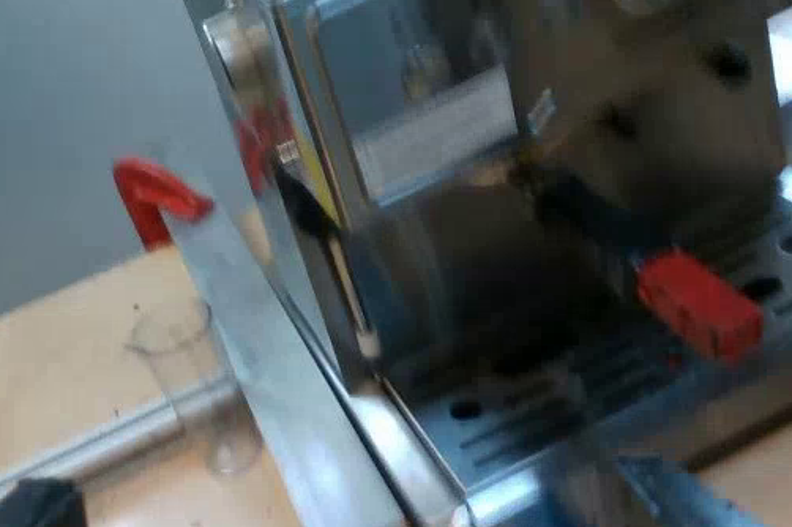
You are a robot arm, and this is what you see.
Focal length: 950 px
> How much length does the red-tipped handle at pixel (685, 295) have?
Options: 8.2 cm | 21.1 cm | 5.2 cm | 13.2 cm
5.2 cm
> Could a parallel gripper set to 4 cm close around the red-tipped handle at pixel (685, 295)?
Options: Yes | No
Yes
> What is the depth value of the espresso machine at pixel (535, 210)?
Options: 44.3 cm | 66.5 cm | 99.8 cm | 149.8 cm
44.3 cm
> Let me check the distance from the espresso machine at pixel (535, 210) to the red-tipped handle at pixel (685, 295).
Options: 22.2 cm | 10.4 cm | 15.2 cm
10.4 cm
